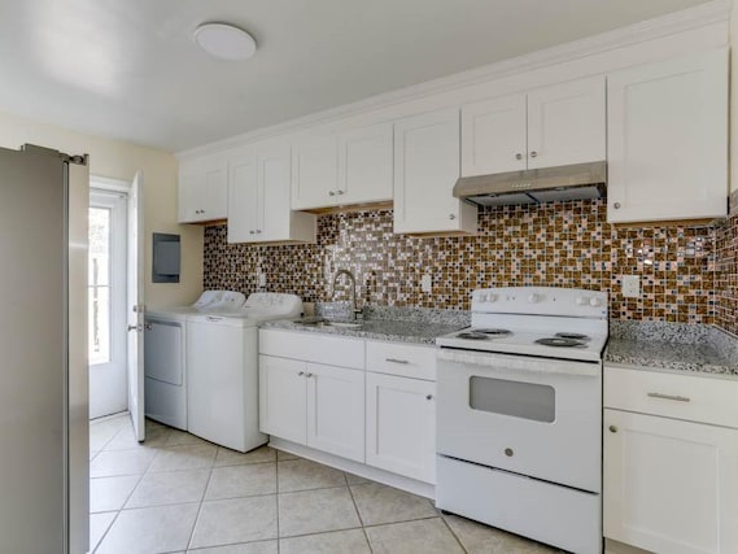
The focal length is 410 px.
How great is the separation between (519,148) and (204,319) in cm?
234

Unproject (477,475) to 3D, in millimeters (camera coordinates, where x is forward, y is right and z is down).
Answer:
(1979, 517, 944)

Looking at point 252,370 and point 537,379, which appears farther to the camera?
point 252,370

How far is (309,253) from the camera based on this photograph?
3345mm

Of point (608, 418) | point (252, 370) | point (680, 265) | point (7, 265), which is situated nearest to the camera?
point (7, 265)

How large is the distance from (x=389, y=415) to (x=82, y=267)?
1.64 m

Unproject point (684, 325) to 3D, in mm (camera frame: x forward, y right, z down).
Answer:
(2061, 1546, 236)

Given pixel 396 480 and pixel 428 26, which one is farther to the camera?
pixel 396 480

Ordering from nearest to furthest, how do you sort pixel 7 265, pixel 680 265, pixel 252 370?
pixel 7 265, pixel 680 265, pixel 252 370

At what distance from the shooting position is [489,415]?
1947 millimetres

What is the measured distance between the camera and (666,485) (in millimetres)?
1633

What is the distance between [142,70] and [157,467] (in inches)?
92.8

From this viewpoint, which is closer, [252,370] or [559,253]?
[559,253]

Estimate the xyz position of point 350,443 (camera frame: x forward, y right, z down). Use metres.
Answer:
(2.44, -0.11, 0.98)

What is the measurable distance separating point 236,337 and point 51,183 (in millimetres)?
1685

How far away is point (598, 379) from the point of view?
173cm

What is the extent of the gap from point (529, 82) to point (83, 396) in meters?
2.40

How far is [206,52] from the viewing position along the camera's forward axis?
6.75 feet

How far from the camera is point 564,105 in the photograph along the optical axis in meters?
2.08

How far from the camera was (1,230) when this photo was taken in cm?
113

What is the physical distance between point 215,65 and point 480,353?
2.02m

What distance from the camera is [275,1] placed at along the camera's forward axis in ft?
5.60

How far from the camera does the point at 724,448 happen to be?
1.54 meters
